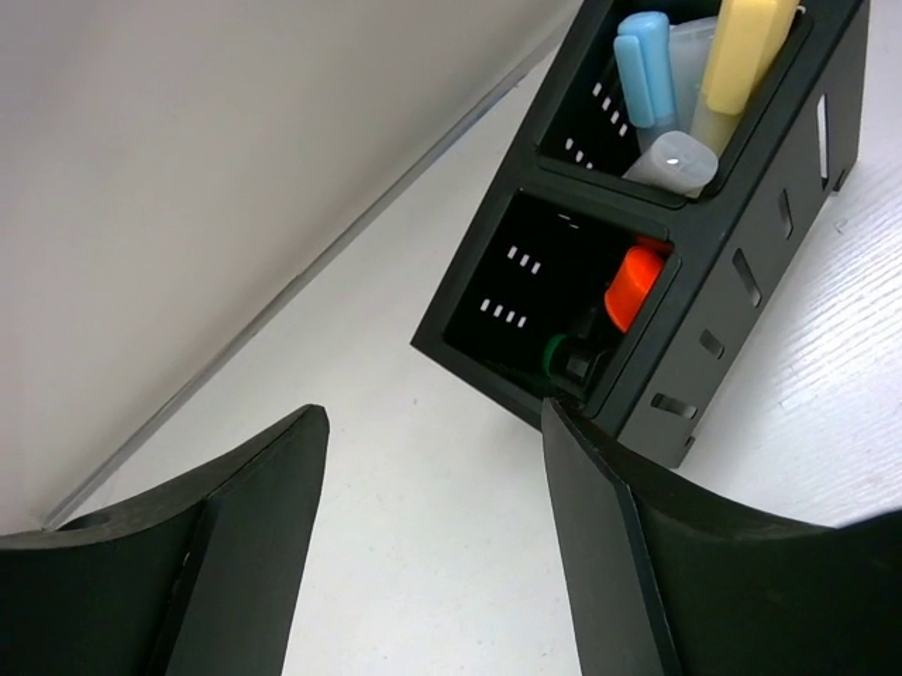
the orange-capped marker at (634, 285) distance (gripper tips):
118 mm
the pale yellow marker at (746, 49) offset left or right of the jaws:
107 mm right
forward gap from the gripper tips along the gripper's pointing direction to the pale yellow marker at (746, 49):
119 mm
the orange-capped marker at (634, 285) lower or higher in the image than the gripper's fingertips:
higher
